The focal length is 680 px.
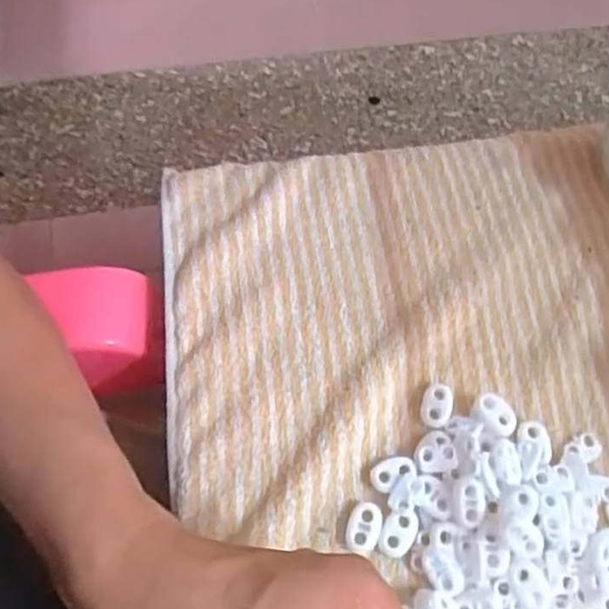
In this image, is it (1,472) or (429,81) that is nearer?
(1,472)

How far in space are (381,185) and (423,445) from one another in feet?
0.502

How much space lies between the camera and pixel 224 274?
1.223 feet

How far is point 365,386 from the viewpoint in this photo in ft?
1.142

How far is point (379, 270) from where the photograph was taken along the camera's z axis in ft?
1.224

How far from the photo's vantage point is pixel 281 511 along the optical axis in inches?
12.72

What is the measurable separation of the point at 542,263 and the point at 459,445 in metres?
0.116

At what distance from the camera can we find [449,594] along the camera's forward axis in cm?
30.9

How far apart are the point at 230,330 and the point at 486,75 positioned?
86.1 cm

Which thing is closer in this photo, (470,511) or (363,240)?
(470,511)

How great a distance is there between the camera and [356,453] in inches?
13.21

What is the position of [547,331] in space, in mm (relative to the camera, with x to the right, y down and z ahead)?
(131, 14, 361)

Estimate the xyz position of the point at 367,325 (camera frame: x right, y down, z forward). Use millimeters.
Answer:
(34, 11, 362)

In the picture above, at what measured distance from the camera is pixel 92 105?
1.006 m

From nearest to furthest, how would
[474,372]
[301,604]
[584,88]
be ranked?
[301,604]
[474,372]
[584,88]

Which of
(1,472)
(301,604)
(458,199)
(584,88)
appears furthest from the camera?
(584,88)

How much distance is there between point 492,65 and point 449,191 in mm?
767

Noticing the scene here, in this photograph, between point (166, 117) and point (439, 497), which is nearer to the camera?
point (439, 497)

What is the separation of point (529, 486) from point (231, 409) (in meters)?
0.146

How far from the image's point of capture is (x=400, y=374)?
35.2cm

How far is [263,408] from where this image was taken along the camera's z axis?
13.64 inches

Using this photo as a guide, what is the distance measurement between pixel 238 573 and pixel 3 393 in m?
0.117

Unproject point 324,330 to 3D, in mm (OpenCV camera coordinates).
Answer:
(11, 13, 363)
